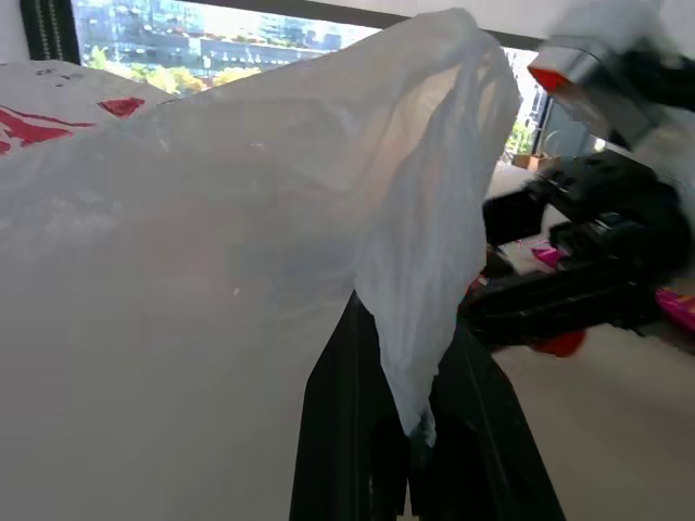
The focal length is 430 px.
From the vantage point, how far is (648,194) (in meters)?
0.146

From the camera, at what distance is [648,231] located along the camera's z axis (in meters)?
0.141

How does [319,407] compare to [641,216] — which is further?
[641,216]

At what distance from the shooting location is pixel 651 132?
14.7 cm

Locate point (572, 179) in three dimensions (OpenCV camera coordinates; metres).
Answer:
(0.086, -0.032, 0.163)

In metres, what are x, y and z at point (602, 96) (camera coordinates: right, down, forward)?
(0.083, -0.055, 0.139)

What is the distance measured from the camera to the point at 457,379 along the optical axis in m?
0.063

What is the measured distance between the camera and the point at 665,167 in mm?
145

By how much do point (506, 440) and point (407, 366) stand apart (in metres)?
0.016

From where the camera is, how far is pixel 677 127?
139 mm

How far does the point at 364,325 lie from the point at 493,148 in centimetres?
4.7

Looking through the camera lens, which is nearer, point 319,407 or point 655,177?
point 319,407

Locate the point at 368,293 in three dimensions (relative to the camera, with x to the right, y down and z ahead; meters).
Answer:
(0.004, 0.005, 0.071)

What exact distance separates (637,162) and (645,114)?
17mm

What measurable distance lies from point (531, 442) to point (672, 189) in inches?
5.13

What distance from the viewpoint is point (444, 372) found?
2.52 inches

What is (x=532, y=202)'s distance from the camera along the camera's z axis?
0.611 ft

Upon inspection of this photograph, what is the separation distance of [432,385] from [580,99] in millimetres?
129

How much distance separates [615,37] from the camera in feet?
0.433

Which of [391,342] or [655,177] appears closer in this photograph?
[391,342]

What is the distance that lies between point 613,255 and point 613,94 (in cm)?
5.3
